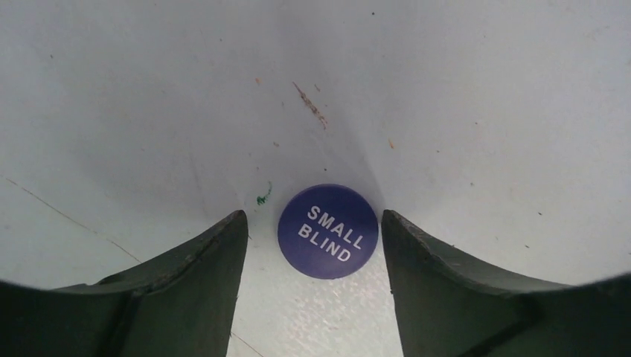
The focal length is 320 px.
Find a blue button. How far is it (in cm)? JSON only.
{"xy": [327, 224], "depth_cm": 15.1}
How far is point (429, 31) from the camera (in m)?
0.13
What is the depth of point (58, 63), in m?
0.14
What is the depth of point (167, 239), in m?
0.15
